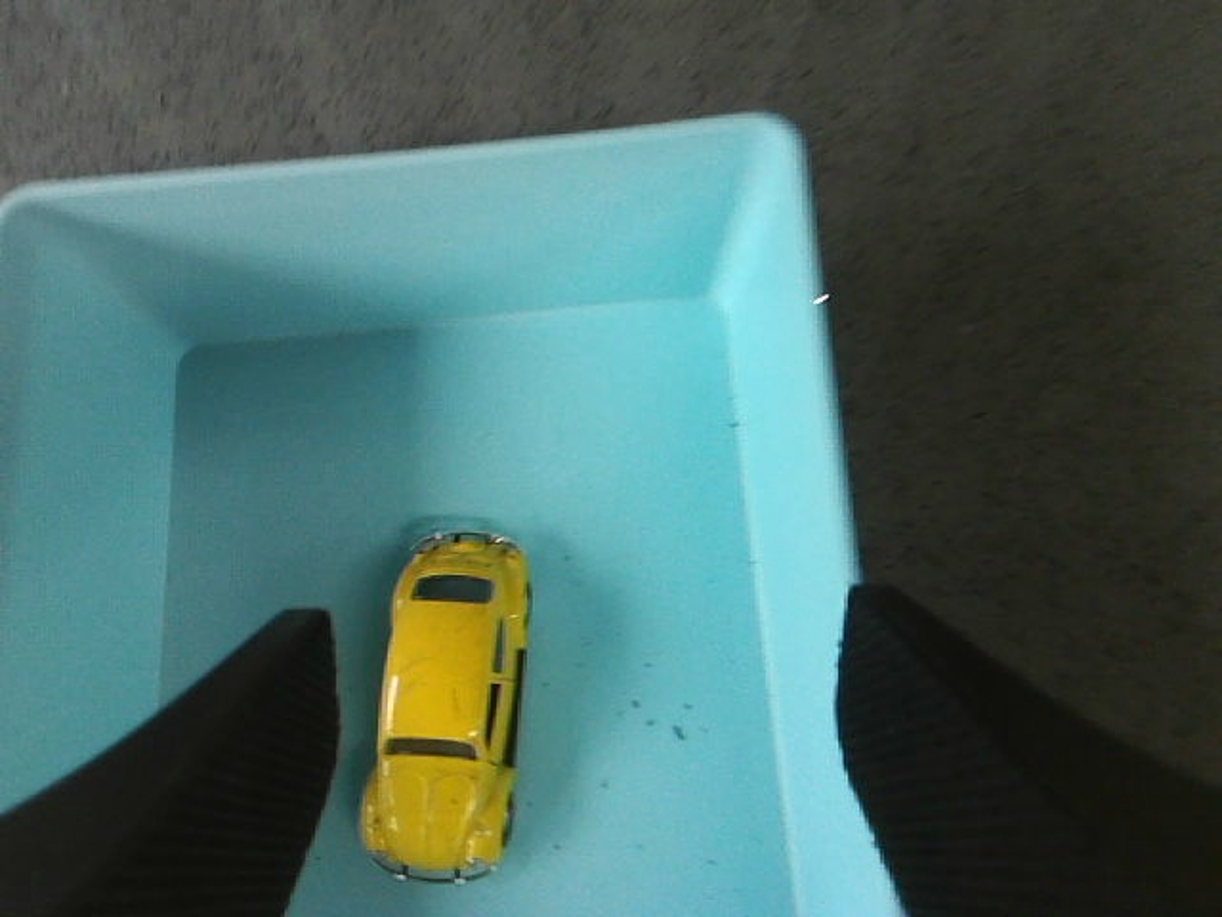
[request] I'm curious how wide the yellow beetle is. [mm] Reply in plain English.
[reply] That'd be about 43 mm.
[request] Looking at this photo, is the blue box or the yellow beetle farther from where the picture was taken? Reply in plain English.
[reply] The blue box is more distant.
